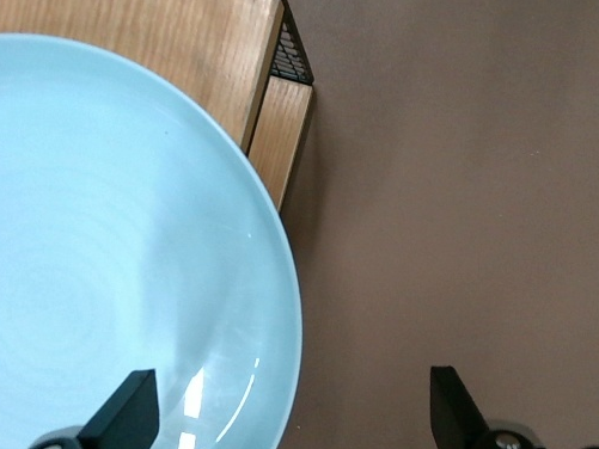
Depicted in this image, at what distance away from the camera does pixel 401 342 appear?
0.323 metres

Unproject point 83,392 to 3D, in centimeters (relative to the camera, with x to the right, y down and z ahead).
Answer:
(-7.5, 5.8, 16.6)

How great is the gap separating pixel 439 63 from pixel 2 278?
0.889ft

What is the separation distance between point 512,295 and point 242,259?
233 millimetres

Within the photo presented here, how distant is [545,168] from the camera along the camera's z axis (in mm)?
301

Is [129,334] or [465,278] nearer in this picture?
[129,334]

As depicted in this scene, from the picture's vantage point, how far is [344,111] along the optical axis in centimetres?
31.2

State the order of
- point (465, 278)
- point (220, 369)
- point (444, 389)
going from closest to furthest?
1. point (444, 389)
2. point (220, 369)
3. point (465, 278)

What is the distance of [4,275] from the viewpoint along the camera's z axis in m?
0.166

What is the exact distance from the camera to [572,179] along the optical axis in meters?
0.300

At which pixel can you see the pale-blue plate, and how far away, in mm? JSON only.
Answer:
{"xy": [84, 265], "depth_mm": 162}

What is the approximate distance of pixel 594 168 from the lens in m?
0.298

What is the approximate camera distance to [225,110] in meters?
0.159

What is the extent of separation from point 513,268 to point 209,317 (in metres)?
0.233

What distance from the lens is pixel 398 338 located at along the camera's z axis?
1.059ft

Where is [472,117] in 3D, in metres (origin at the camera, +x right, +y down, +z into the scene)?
(0.117, -0.072, 0.303)

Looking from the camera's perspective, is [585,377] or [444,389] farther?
[585,377]

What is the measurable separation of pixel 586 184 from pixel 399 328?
16.0 centimetres
